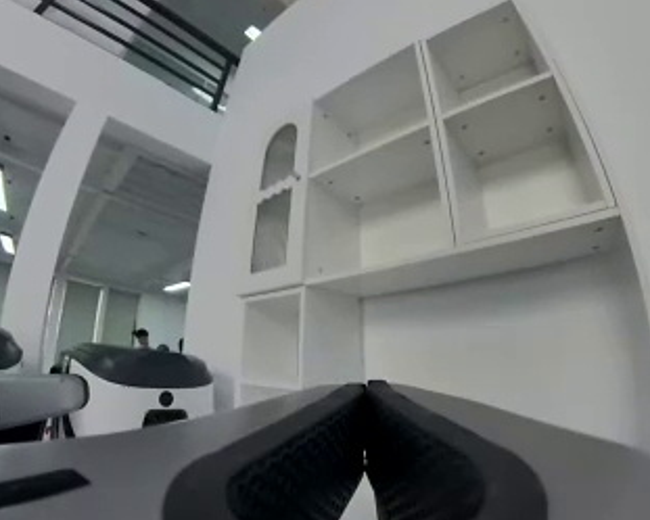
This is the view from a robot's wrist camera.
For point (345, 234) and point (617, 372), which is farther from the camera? point (345, 234)
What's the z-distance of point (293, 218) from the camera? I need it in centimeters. 85.8
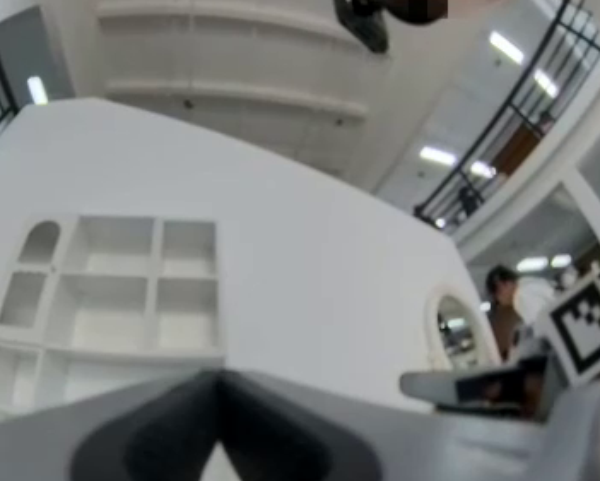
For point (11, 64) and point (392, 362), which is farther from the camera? point (11, 64)
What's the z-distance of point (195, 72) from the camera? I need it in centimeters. 407.3
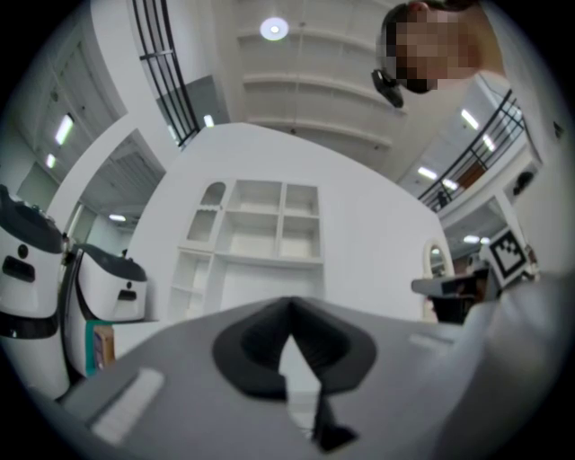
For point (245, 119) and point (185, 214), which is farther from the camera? point (245, 119)
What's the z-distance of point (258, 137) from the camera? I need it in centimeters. 173.7
